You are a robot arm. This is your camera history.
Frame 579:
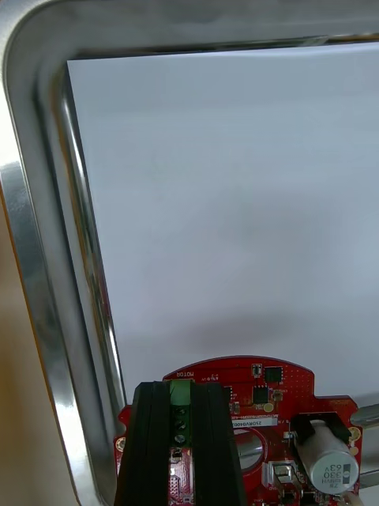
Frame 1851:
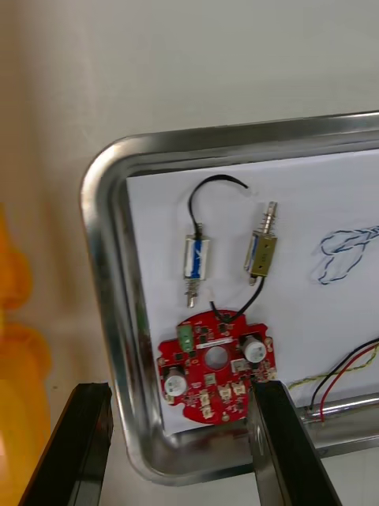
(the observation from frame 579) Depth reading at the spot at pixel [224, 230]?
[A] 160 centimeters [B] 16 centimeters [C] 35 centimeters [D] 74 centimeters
B
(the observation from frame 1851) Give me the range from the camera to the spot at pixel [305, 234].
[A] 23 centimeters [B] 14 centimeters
A
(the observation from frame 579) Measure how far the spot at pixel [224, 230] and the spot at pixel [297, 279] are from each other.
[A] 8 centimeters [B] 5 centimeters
B
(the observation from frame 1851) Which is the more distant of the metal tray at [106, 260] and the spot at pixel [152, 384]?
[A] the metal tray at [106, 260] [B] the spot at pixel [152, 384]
B
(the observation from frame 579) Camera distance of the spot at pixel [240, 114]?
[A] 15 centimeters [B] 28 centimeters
A
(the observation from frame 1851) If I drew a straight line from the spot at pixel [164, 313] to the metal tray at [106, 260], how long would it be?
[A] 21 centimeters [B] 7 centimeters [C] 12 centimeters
B
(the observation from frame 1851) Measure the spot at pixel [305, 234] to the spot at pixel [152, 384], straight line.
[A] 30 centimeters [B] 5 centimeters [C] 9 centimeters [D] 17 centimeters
D
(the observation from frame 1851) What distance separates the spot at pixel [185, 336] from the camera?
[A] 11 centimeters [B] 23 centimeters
B
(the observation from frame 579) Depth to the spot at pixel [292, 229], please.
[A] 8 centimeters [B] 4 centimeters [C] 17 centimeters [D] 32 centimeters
C
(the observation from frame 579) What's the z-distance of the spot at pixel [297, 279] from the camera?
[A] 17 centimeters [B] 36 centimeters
A
